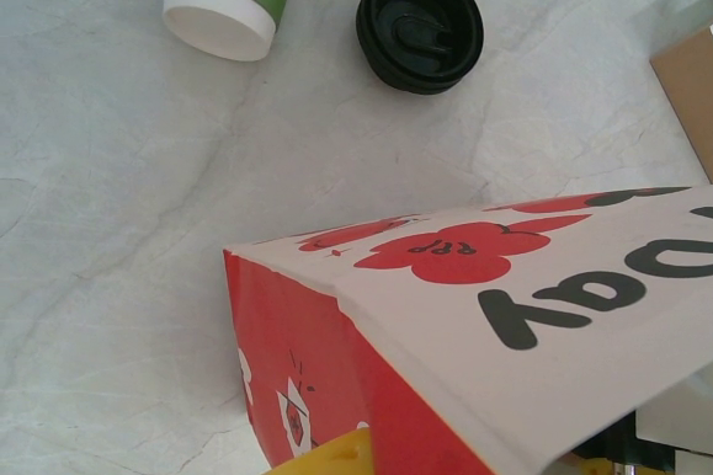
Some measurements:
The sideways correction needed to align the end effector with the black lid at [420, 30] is 2.4 centimetres right.
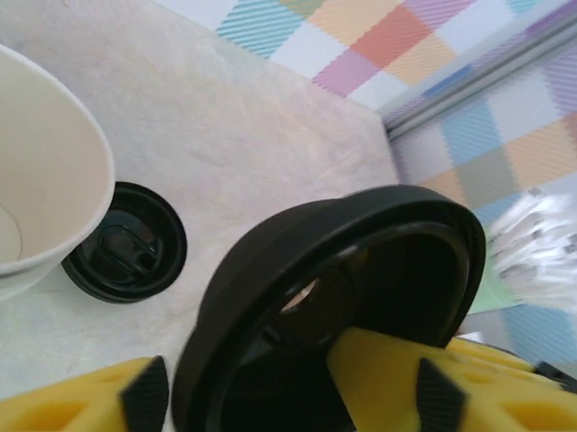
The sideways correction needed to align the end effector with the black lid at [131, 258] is 12.0 centimetres left.
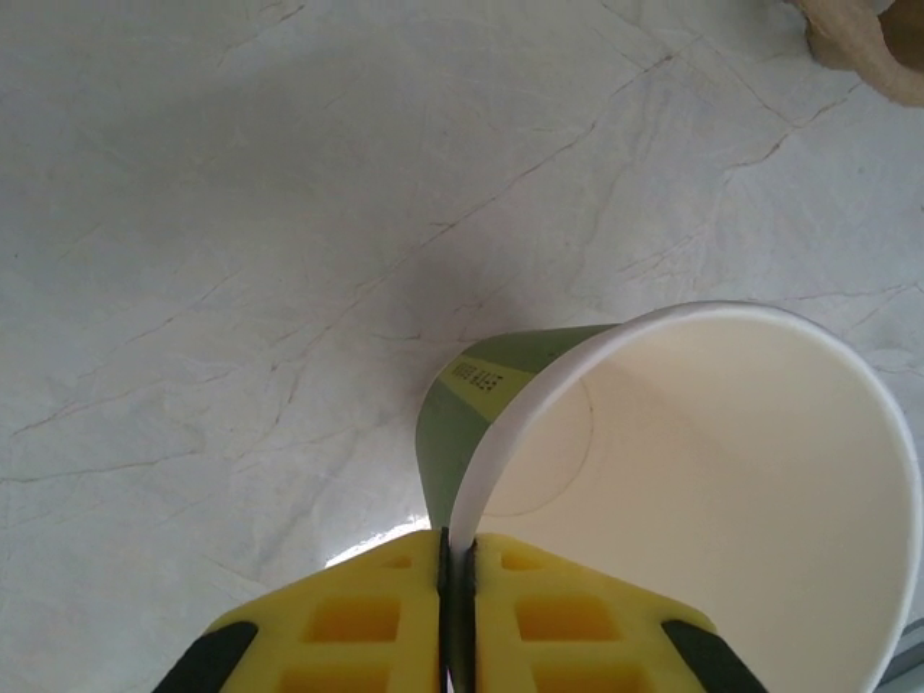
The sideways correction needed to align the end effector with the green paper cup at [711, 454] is 6.5 centimetres right.
